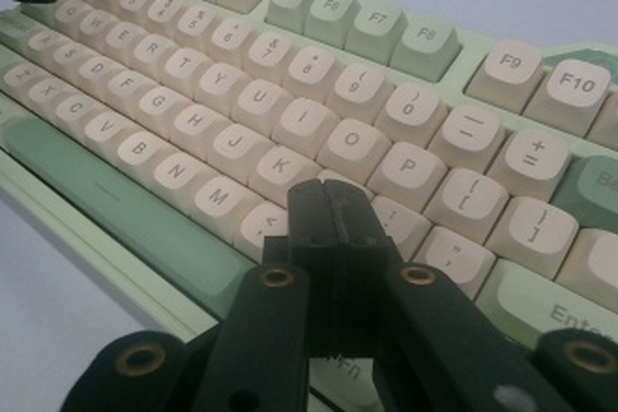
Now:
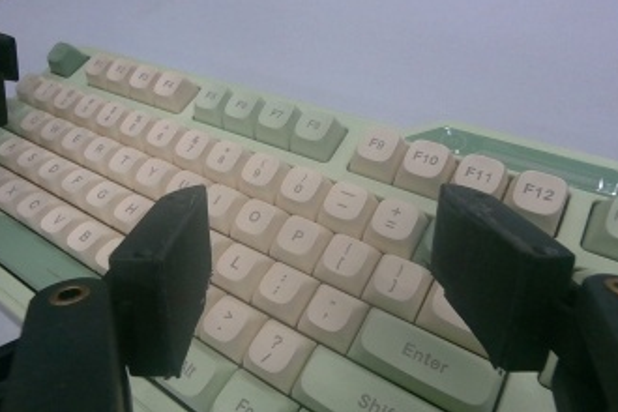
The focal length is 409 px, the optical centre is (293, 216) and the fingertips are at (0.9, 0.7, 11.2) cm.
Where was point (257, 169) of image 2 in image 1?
[354, 83]
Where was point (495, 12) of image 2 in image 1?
out of view
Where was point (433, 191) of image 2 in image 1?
[578, 126]
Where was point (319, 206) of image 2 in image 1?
[434, 132]
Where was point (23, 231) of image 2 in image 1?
[61, 137]
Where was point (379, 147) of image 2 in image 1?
[513, 65]
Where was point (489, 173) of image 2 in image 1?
out of view
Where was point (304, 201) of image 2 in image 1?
[416, 124]
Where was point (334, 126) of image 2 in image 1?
[451, 38]
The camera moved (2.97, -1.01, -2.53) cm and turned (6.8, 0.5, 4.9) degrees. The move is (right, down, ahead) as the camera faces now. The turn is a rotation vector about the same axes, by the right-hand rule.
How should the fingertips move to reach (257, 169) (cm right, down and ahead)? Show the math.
In image 1: (354, 83)
Lens distortion: small
Corrected for the turn = (354, 83) rotated by (-6.8, -0.5, -4.9) degrees = (339, 131)
Shift in x = 339 - 257 = 82 px
Pixels from centre = 339 - 293 = 46 px
Depth = (focal length * move right - pixels from centre * move ahead) / shift = (409 * 2.97 - 46 * (-2.53)) / 82 = (1214.73 - (-116.38)) / 82 = 1331.11 / 82 = 16.2 cm
Right of the camera = (x - centre x) * depth / focal length = (257 - 293) * 16.2 / 409 = -1.4 cm
Down from the camera = (y - centre y) * depth / focal length = (169 - 216) * 16.2 / 409 = -1.9 cm
Offset = (right, down, depth) - fingertips = (-1.4, -1.9, 16.2) - (0.9, 0.7, 11.2) = (-2.3, -2.6, 5.0) cm
Between the fingers? no
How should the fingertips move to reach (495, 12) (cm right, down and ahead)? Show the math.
In image 1: out of view, so can't triangulate
Depth by eye ≈ 25.6 cm
Right of the camera ≈ 12.8 cm
Down from the camera ≈ -13.0 cm
Offset = (right, down, depth) - fingertips = (12.8, -13.0, 25.6) - (0.9, 0.7, 11.2) = (11.9, -13.7, 14.4) cm
Between the fingers? no
